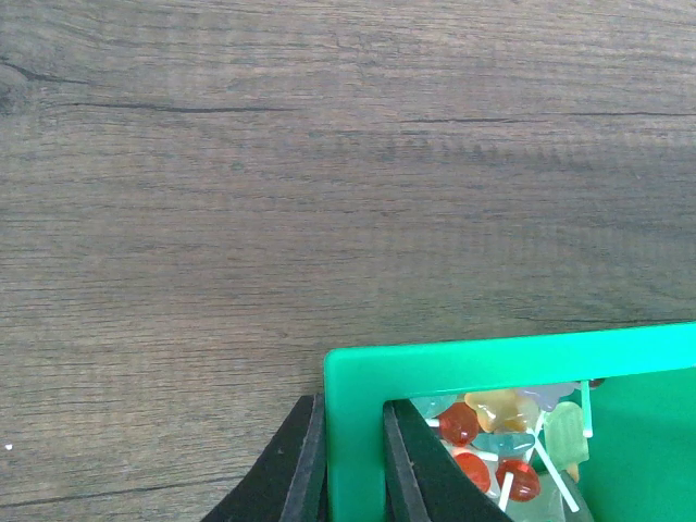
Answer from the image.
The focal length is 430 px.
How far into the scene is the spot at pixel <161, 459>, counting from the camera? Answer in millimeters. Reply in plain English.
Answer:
The range from the camera to the spot at pixel <161, 459> is 141 mm.
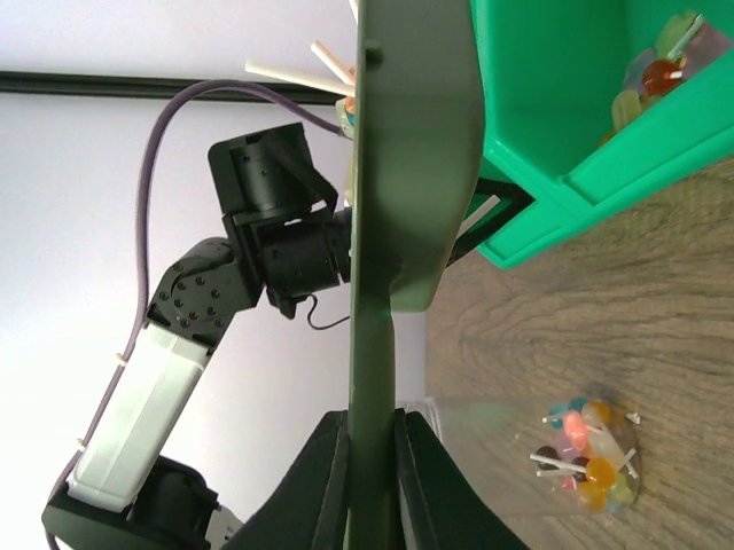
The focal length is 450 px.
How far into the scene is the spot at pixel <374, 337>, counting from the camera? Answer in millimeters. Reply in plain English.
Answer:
The range from the camera to the spot at pixel <374, 337> is 87 mm.
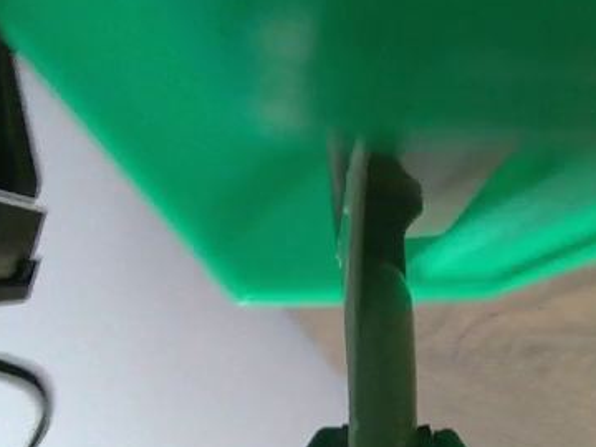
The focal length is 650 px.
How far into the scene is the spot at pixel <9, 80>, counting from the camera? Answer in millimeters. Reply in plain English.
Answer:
The range from the camera to the spot at pixel <9, 80> is 167 mm.
